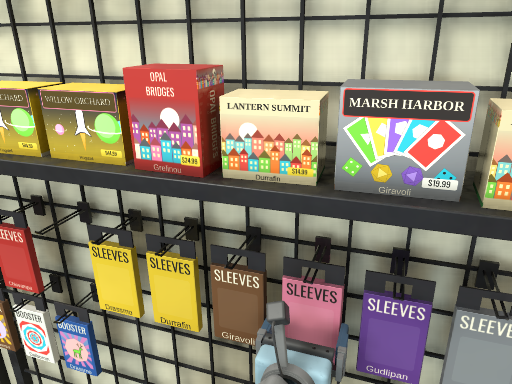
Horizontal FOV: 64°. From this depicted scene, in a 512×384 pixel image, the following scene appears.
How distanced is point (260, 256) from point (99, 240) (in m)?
0.272

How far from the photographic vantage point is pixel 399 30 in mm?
525

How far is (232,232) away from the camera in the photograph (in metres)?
0.704

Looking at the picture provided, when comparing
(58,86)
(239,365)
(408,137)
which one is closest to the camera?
(408,137)

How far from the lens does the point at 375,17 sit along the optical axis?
51.6 cm

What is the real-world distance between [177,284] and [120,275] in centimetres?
11.2

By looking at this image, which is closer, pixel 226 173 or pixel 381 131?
pixel 381 131

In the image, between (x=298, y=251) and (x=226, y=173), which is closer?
(x=226, y=173)

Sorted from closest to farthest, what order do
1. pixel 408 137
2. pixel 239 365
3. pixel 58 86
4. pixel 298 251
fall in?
pixel 408 137 → pixel 58 86 → pixel 298 251 → pixel 239 365

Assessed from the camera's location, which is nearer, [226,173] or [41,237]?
[226,173]

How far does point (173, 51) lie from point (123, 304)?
0.441 m

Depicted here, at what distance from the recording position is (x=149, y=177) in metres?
0.485

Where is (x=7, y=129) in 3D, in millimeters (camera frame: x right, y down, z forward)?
(-375, -94, 619)

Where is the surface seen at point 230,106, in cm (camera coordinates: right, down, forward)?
(-3.0, -10.1, 48.4)

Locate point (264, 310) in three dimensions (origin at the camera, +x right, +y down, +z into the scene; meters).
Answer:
(0.013, 0.182, 0.631)

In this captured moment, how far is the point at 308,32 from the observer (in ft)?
1.847

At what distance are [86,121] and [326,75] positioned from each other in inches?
13.37

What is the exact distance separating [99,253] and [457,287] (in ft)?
1.904

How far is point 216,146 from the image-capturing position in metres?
0.544

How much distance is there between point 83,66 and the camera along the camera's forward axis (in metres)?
0.704

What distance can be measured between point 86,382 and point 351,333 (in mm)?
710

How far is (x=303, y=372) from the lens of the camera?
1.638 feet

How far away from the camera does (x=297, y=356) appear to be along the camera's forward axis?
0.527 m
